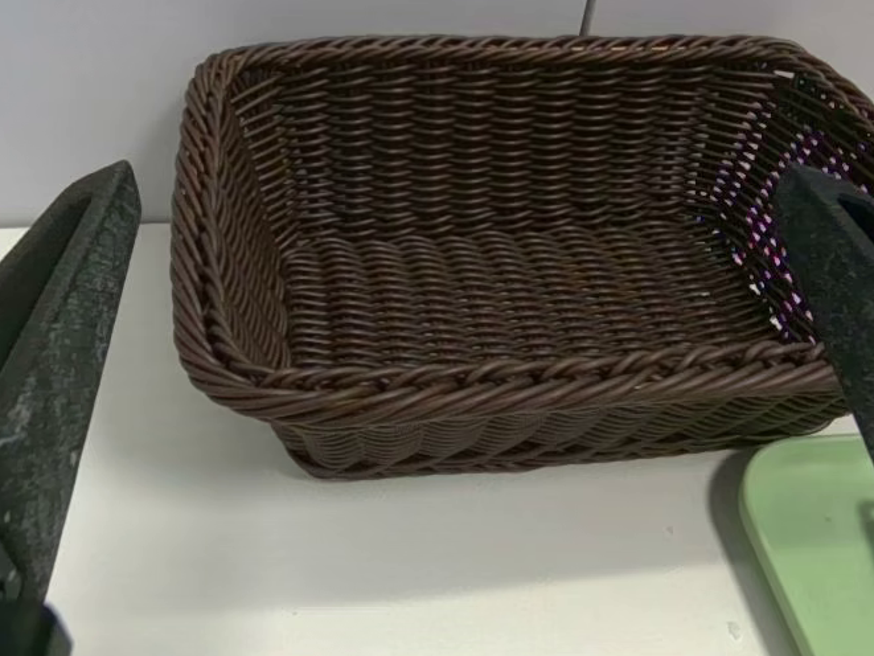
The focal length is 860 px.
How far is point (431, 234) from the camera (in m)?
0.437
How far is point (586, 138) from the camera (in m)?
0.424
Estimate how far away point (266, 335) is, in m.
0.360
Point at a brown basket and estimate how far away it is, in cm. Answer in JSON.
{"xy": [484, 286], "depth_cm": 41.3}
